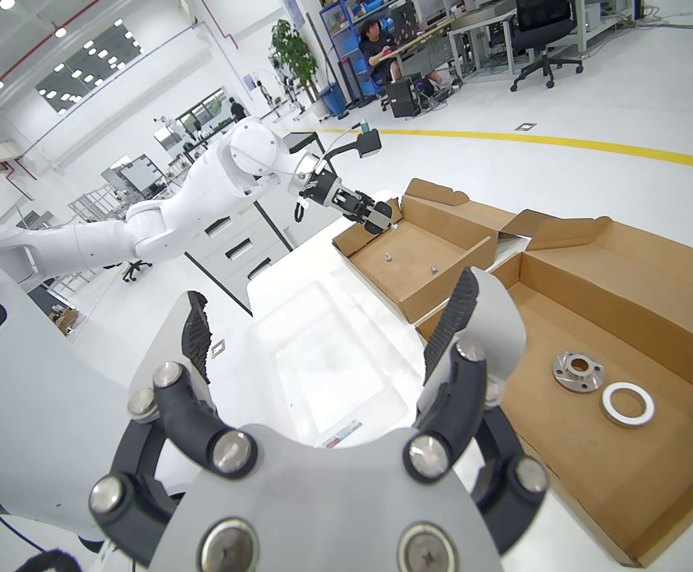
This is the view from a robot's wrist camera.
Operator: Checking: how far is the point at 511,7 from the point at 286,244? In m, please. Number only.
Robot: 3.78
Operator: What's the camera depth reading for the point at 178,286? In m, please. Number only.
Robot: 3.05
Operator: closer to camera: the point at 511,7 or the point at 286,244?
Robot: point at 286,244
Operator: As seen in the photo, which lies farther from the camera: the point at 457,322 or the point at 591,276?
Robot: point at 591,276
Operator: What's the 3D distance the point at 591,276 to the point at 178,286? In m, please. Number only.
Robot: 3.48
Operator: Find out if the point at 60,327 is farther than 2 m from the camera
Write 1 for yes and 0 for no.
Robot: 1
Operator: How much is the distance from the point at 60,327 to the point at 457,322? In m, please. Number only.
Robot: 5.60
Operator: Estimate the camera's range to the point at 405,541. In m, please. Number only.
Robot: 0.05
